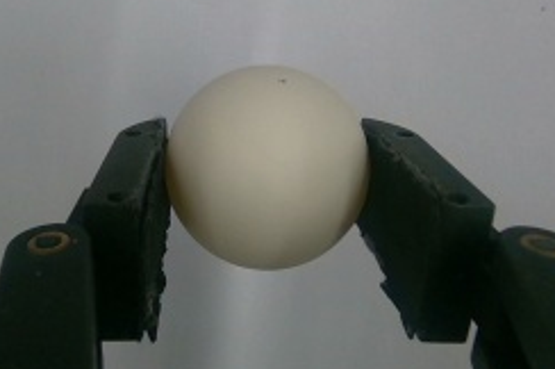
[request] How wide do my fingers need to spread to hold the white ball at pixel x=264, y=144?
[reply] Roughly 0.035 metres.
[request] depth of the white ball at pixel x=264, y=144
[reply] Estimated at 0.078 metres.
